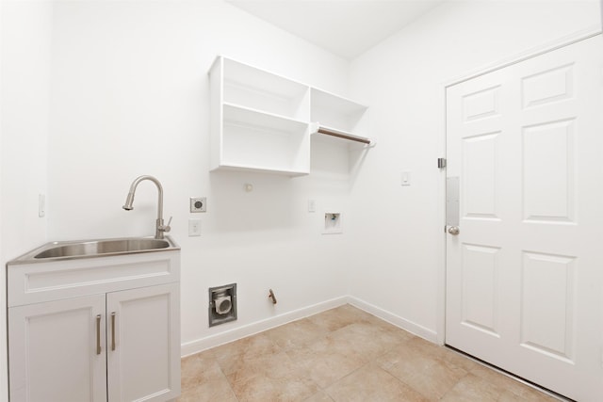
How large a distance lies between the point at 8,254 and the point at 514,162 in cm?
265

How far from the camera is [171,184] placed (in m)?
1.75

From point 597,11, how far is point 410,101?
1.07m

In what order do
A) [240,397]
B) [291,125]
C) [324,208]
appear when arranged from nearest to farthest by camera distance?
[240,397] < [291,125] < [324,208]

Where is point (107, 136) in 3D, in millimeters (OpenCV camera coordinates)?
(-1229, -407, 1559)

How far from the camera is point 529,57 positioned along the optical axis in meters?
1.52

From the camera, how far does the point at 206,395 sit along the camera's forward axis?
141 centimetres

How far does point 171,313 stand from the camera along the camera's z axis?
4.17ft

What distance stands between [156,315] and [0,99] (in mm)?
1091

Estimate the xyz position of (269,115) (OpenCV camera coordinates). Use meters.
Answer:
(-0.24, -0.65, 1.87)

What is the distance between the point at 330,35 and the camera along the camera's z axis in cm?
237

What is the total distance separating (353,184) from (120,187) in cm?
206

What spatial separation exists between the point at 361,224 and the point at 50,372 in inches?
92.8

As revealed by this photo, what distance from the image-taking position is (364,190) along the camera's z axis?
2.57m

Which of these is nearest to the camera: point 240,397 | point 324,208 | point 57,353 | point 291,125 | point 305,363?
point 57,353

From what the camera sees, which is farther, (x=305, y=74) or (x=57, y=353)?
(x=305, y=74)

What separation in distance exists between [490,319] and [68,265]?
245 cm

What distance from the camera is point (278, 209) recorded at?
226 cm

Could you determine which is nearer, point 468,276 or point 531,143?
point 531,143

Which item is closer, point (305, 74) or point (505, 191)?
point (505, 191)

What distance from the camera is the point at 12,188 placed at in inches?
40.8

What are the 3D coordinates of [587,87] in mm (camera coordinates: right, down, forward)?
(1554, -620, 1335)

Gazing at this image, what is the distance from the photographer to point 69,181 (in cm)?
146
